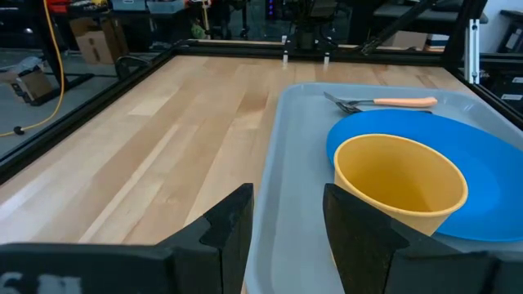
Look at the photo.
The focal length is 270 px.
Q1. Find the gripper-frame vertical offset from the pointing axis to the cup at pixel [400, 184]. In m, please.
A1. Go 0.042 meters down.

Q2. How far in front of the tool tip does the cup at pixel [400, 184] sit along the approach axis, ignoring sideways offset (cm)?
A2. Roughly 9.1 centimeters.

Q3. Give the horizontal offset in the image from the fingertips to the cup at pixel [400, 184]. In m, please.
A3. It comes to 0.098 meters right.

